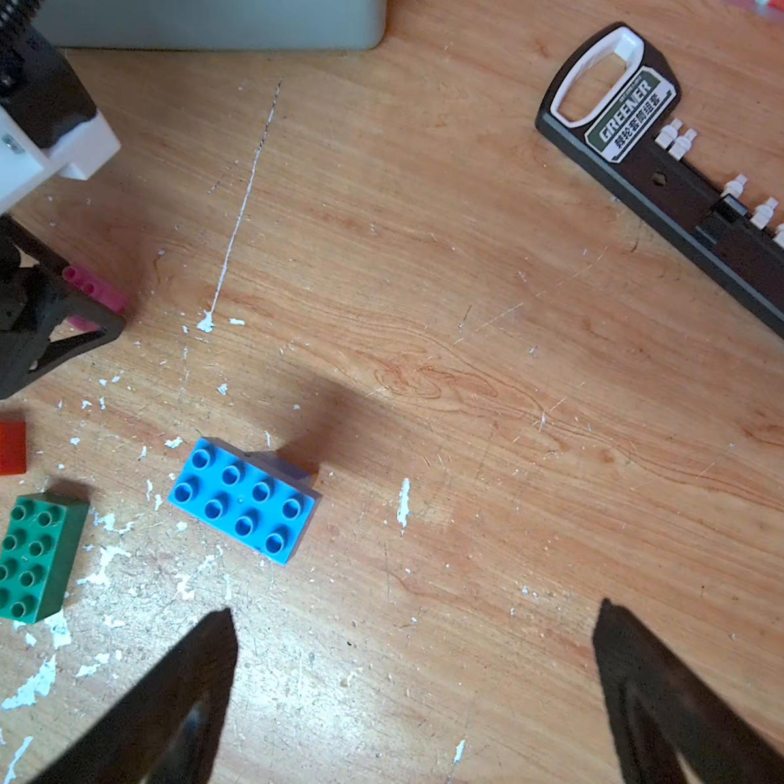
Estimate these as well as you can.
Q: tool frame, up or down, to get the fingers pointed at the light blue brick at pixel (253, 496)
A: down
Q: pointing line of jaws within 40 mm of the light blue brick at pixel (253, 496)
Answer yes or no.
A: no
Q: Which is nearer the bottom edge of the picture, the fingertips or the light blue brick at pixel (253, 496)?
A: the fingertips
